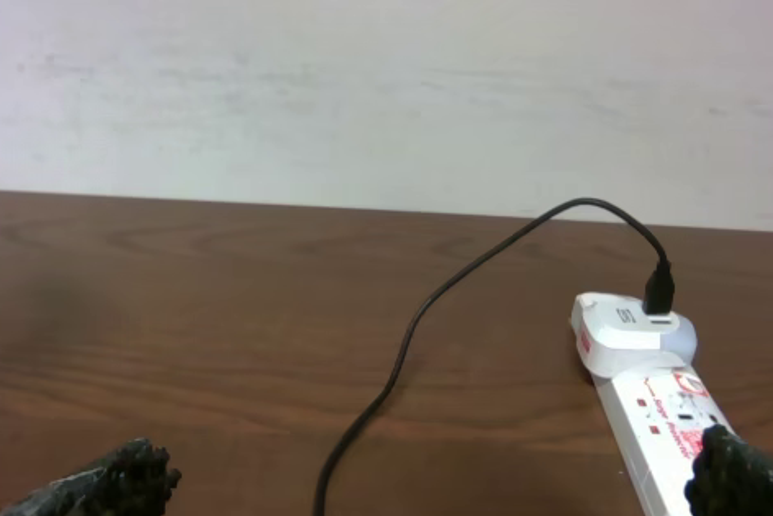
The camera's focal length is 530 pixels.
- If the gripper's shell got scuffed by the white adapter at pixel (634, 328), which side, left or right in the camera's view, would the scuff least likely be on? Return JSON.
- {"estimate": "left"}
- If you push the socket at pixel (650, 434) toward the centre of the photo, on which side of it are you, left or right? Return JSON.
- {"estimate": "right"}
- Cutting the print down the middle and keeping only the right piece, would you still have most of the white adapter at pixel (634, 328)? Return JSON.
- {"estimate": "yes"}
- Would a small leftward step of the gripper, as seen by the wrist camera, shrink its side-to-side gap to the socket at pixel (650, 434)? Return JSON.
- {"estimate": "no"}
